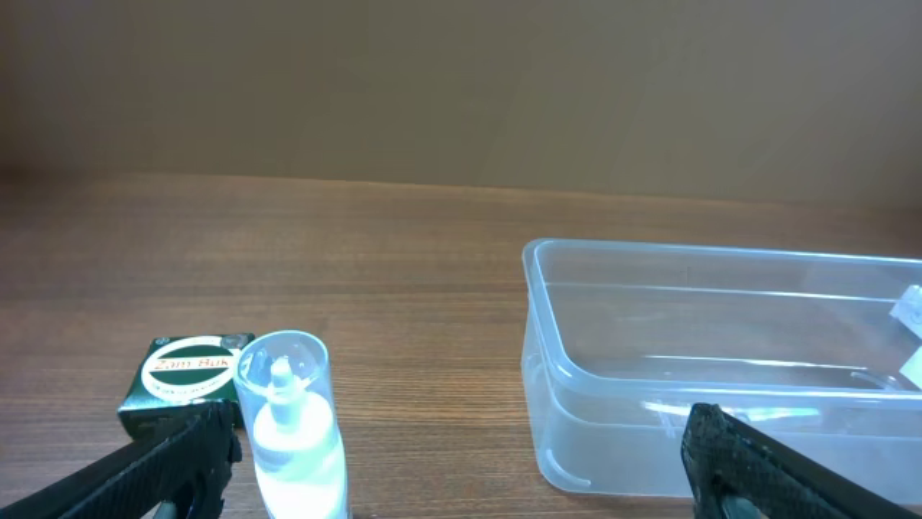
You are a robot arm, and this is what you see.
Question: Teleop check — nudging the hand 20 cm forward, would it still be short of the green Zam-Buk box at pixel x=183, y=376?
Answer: No.

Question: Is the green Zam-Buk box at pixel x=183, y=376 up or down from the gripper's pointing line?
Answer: Down.

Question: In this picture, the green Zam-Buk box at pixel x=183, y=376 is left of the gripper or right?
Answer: Left.

